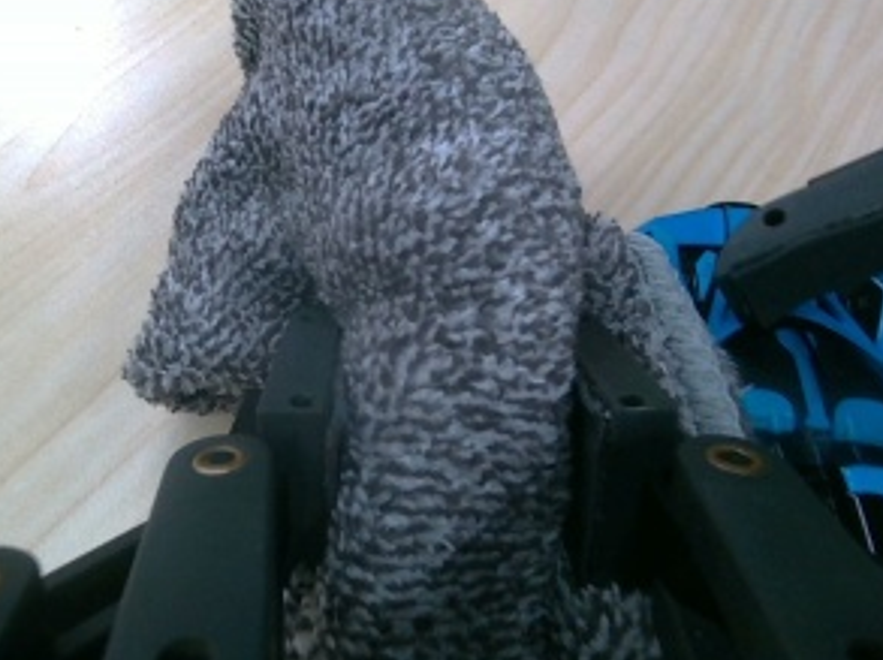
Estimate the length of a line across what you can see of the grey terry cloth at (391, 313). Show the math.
Real size ≈ 7.8 cm
Opposite edges: (149, 313), (694, 313)
Size in pixels = 694 − 149 = 545 px
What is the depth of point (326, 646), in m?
0.067
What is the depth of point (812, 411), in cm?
10.7
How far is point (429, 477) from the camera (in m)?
0.062
